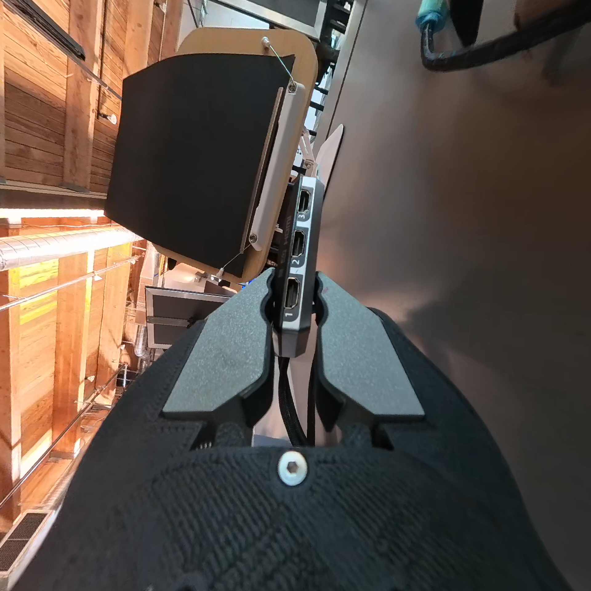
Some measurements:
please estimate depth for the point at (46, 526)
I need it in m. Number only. 3.219
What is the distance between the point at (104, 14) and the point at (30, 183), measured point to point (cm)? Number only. 264.9
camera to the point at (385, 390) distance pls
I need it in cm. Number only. 6.9
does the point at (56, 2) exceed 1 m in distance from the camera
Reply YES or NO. YES
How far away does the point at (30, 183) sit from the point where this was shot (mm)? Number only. 2848
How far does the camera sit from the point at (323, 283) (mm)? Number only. 116
